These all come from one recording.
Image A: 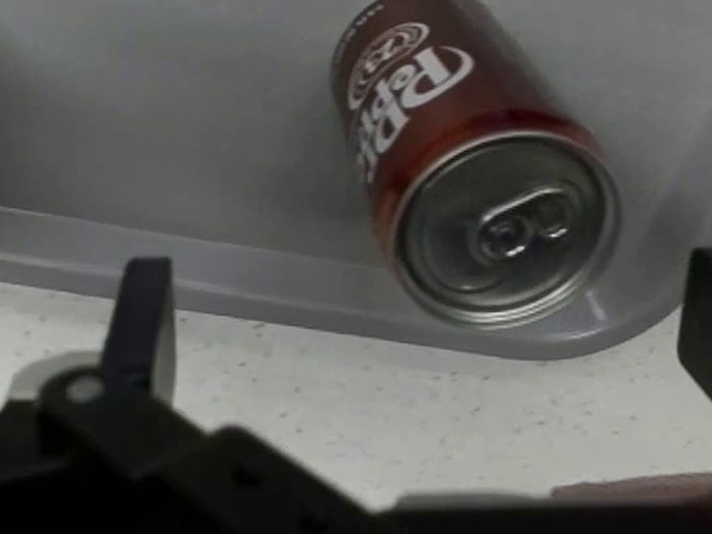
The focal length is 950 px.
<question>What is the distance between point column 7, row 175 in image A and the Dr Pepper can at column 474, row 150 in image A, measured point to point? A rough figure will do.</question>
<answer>The segment joining point column 7, row 175 in image A and the Dr Pepper can at column 474, row 150 in image A has a length of 173 millimeters.</answer>
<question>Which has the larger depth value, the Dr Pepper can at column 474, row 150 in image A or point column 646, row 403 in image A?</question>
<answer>Comparing point column 646, row 403 in image A and the Dr Pepper can at column 474, row 150 in image A, the more distant object is point column 646, row 403 in image A.</answer>
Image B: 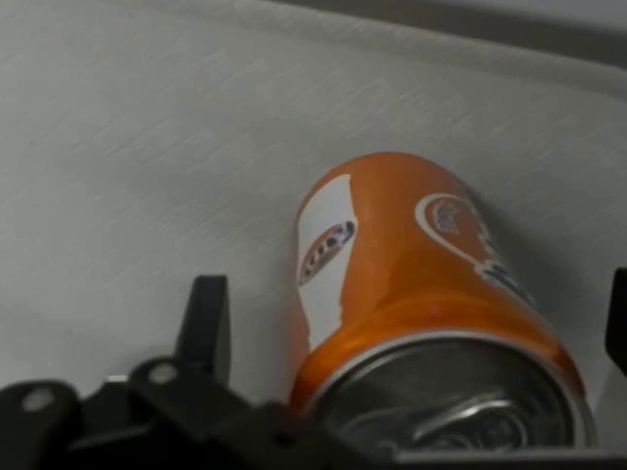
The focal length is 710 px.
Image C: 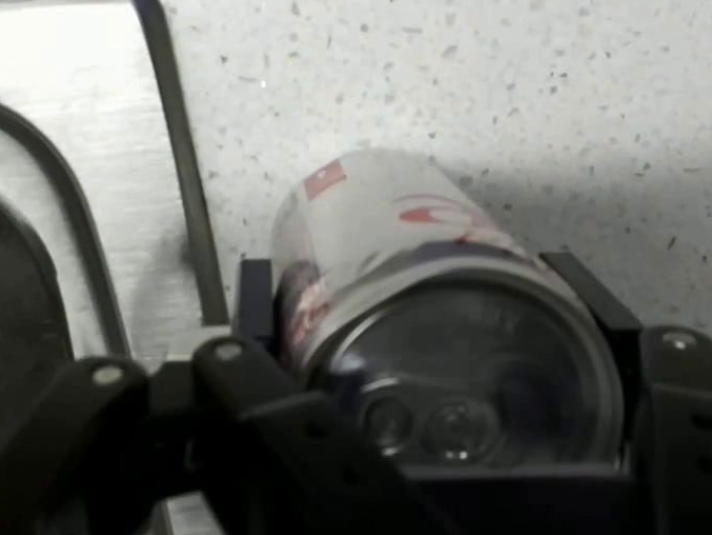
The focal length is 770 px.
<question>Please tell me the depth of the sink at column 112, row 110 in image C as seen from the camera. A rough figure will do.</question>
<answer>The depth at the sink at column 112, row 110 in image C is 208 millimeters.</answer>
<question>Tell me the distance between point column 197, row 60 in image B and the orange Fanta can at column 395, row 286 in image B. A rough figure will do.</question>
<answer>The distance separating point column 197, row 60 in image B and the orange Fanta can at column 395, row 286 in image B is roughly 103 millimeters.</answer>
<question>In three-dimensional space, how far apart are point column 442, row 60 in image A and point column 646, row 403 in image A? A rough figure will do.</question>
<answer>The direct distance between point column 442, row 60 in image A and point column 646, row 403 in image A works out to 225 millimeters.</answer>
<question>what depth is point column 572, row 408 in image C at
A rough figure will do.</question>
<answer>The depth of point column 572, row 408 in image C is 138 millimeters.</answer>
